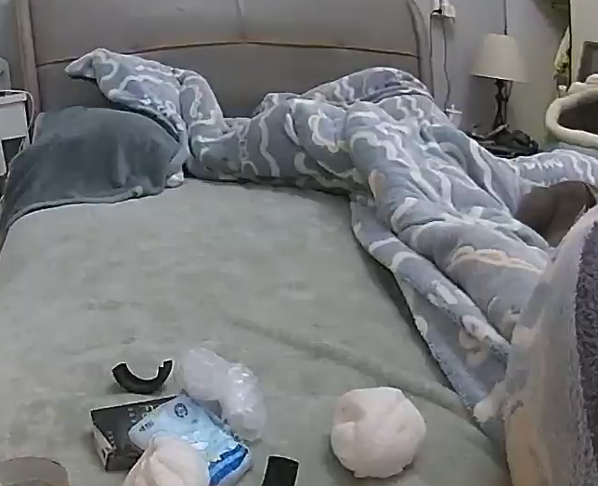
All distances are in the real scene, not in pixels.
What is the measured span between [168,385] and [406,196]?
474 millimetres

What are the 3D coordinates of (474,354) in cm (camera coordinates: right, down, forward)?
(16.3, 9.0, 49.7)

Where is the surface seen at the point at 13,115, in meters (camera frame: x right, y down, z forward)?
(-0.854, -0.442, 1.618)

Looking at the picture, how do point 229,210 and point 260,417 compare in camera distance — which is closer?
point 260,417

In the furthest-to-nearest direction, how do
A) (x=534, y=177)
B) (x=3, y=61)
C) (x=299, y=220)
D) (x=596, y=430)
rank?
(x=3, y=61)
(x=534, y=177)
(x=299, y=220)
(x=596, y=430)

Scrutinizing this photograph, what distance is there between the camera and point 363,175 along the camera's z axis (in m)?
0.96

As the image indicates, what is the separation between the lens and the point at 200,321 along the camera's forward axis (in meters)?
0.60

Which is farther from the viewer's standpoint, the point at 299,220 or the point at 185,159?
the point at 185,159

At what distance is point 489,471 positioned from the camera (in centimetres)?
37.7

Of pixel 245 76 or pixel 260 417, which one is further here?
pixel 245 76

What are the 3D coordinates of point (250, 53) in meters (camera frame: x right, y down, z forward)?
(-0.135, -0.681, 1.973)

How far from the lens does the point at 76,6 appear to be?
1766 mm

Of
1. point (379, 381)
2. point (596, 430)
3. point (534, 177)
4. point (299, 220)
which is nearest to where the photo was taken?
point (596, 430)

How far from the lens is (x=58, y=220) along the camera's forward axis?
3.231 ft

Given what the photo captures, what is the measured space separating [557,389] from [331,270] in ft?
1.60

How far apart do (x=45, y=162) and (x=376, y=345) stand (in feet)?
3.04

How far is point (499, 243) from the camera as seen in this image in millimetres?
595

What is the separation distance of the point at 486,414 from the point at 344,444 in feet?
0.45

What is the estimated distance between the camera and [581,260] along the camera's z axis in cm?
32.0

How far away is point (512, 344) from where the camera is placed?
431 millimetres

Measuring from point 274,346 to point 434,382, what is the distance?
160 mm

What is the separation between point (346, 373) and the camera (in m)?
0.51

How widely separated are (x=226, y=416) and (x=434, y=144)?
32.49 inches
